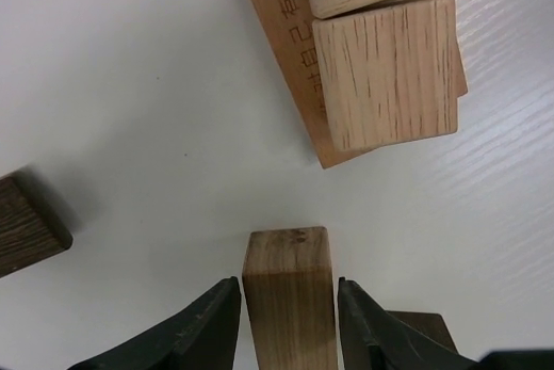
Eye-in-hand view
(1) Suppose the dark brown wood block at (11, 230) gets flicked horizontally so it crosses the whole picture before leaving. Does it go right or left?
Solution: right
(2) A tool is carried from the dark brown wood block at (11, 230) straight over to the dark brown rectangular wooden block at (288, 268). Does it head left or right in the picture?
Solution: right
